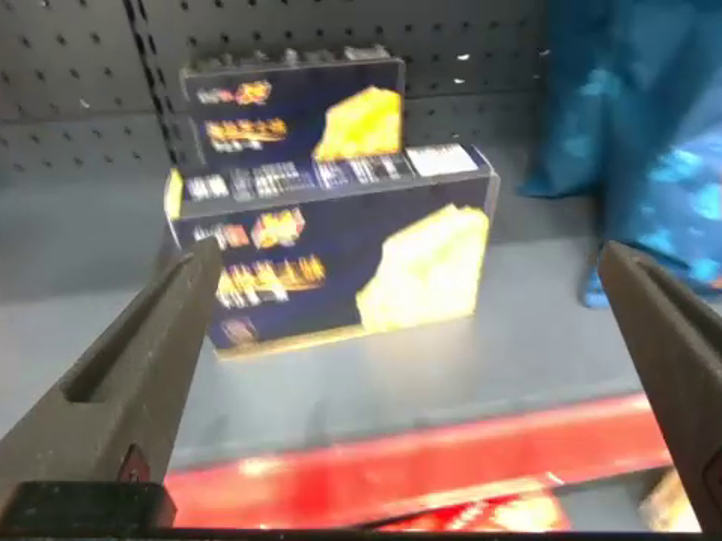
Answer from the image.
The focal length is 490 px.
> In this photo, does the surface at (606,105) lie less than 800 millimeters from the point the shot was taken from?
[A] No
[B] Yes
B
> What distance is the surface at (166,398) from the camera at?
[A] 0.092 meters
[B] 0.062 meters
A
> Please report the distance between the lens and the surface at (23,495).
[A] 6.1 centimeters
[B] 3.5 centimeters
A
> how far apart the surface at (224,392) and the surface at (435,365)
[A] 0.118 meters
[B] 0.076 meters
A
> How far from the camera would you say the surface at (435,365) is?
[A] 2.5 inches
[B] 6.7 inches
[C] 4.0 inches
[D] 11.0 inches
D
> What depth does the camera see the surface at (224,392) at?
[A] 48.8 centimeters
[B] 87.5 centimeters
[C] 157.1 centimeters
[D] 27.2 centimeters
D
